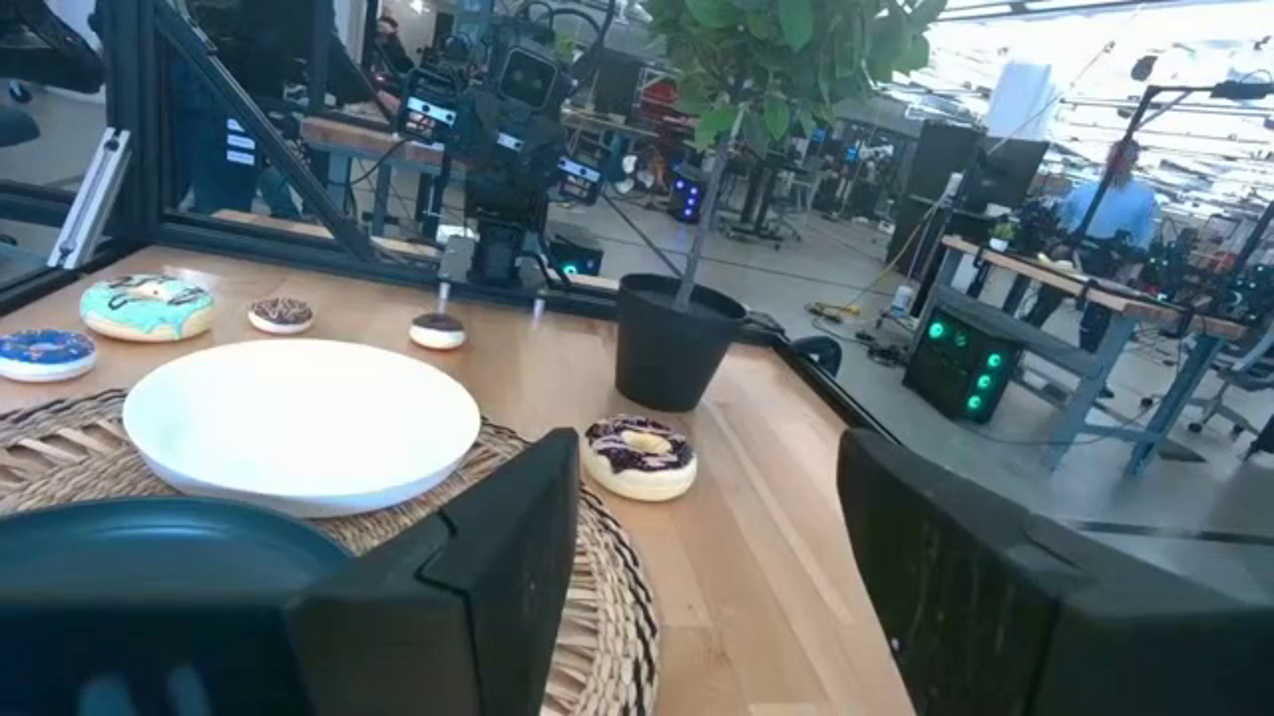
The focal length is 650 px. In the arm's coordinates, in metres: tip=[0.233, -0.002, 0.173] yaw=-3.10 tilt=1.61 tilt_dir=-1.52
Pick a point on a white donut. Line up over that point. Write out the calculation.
White donut: at (639, 458)
Going straight down, the gripper lands: below the image
Error right in the image ≈ 0.028 m
Error up in the image ≈ 0.301 m
Image right, in the arm's axes = (cos(yaw), sin(yaw)) = (cos(-3.10), sin(-3.10)) = (-0.999, -0.042)
Image up, in the arm's axes = (-sin(yaw), cos(yaw)) = (0.042, -0.999)
Move = error right × image right + error up × image up = 0.028 × (-0.999, -0.042) + 0.301 × (0.042, -0.999) = (-0.015, -0.302) m
Goal = tip + move = (0.233, -0.002) + (-0.015, -0.302) = (0.218, -0.304) m
Length of the move = √((-0.015)² + (-0.302)²) = 0.302 m
Lined up before the move (within 0.02 m)? 0.302 ≥ 0.02, so no
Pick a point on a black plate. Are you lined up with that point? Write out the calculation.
Black plate: at (140, 547)
Going straight down, the gripper lands: below the image
Error right in the image ≈ -0.189 m
Error up in the image ≈ 0.135 m
Image right, in the arm's axes = (cos(yaw), sin(yaw)) = (cos(-3.10), sin(-3.10)) = (-0.999, -0.042)
Image up, in the arm's axes = (-sin(yaw), cos(yaw)) = (0.042, -0.999)
Move = error right × image right + error up × image up = -0.189 × (-0.999, -0.042) + 0.135 × (0.042, -0.999) = (0.194, -0.127) m
Goal = tip + move = (0.233, -0.002) + (0.194, -0.127) = (0.427, -0.129) m
Length of the move = √(0.194² + (-0.127)²) = 0.232 m
Lined up (within 0.02 m)? 0.232 ≥ 0.02, so no
